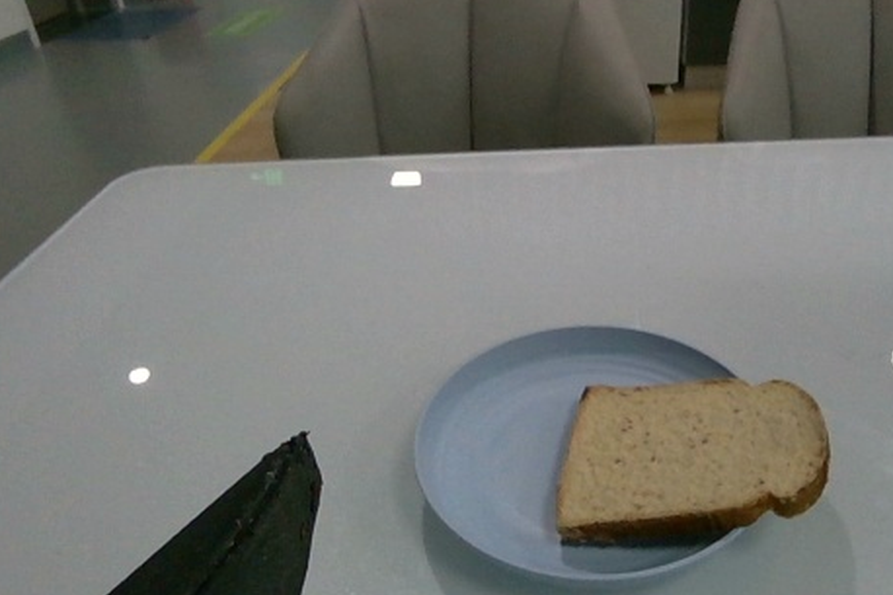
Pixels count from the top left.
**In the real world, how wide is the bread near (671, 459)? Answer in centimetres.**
That'd be about 13.4 cm.

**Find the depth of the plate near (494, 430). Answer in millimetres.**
Somewhere near 467 mm.

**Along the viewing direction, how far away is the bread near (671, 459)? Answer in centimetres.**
About 40.4 cm.

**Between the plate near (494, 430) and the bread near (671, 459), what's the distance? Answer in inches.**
~4.5 in

